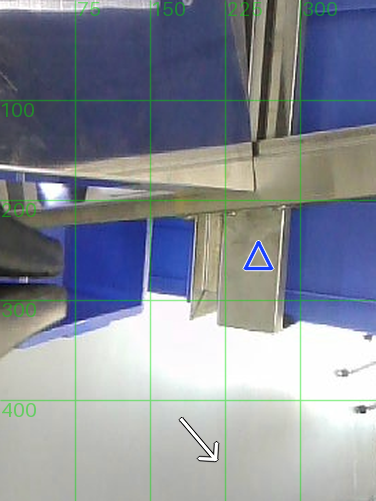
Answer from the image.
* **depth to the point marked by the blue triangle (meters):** 0.72
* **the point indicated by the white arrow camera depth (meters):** 2.35
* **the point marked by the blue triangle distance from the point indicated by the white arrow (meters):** 1.78
